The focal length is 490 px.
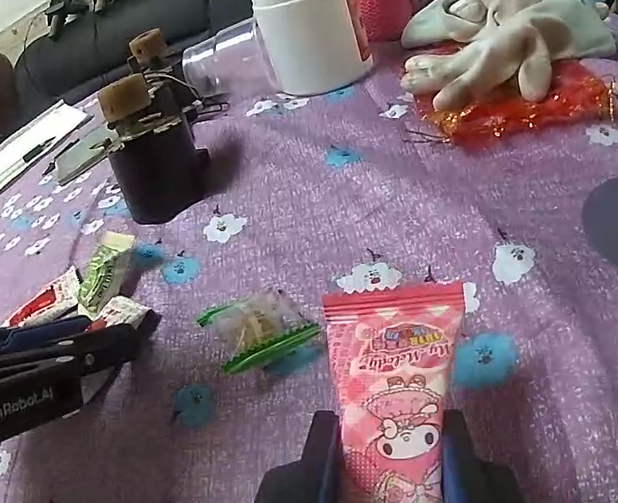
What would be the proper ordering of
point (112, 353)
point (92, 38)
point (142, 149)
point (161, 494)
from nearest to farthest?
1. point (161, 494)
2. point (112, 353)
3. point (142, 149)
4. point (92, 38)

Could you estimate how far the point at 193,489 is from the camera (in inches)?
6.51

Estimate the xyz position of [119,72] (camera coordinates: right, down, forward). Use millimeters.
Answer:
(-608, -561, 1391)

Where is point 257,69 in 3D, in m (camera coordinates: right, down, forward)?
(-0.050, -0.163, 0.420)

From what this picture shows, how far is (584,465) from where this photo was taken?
0.12 metres

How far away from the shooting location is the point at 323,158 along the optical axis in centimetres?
27.1

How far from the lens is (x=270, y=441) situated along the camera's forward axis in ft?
0.56

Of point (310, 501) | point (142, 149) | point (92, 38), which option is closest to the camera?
point (310, 501)

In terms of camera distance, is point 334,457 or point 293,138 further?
point 293,138

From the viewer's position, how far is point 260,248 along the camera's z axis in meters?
0.26

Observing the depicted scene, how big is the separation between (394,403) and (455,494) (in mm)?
33

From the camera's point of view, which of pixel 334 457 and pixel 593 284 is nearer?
pixel 334 457

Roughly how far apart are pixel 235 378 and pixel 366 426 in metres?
0.10

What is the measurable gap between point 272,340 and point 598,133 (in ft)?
0.69

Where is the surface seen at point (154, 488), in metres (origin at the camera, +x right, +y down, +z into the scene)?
(-0.064, 0.090, 0.170)

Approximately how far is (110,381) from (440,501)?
183mm

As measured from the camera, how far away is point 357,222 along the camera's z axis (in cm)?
24.4

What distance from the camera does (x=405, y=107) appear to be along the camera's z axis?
1.065ft

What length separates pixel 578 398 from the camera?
0.445ft

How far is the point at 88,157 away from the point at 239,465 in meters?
0.39

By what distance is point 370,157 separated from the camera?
0.26m

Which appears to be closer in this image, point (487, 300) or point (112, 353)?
point (487, 300)

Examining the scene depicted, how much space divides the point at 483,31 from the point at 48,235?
0.38m
